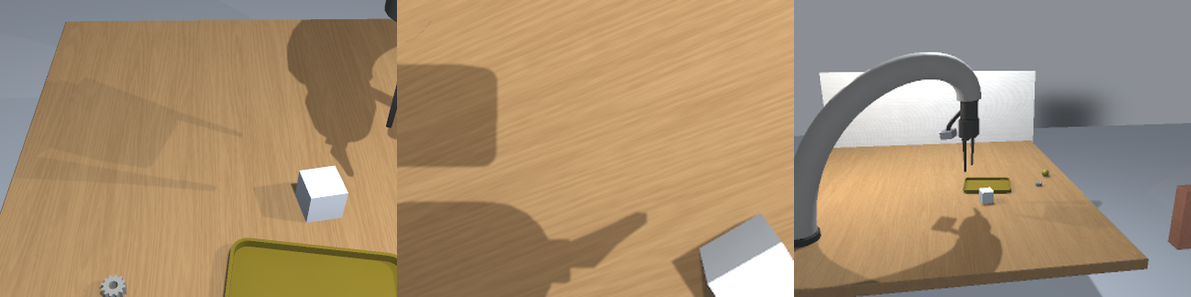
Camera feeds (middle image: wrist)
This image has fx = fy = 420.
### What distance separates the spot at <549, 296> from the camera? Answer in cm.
Depth: 24.8 cm.

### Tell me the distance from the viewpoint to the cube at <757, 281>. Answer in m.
I'd estimate 0.188 m.

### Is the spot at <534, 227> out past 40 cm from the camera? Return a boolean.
False

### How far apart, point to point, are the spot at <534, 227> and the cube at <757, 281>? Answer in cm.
I get 12.3 cm.

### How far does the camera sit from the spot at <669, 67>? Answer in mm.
Its depth is about 215 mm.

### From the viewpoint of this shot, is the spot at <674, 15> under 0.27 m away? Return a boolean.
True

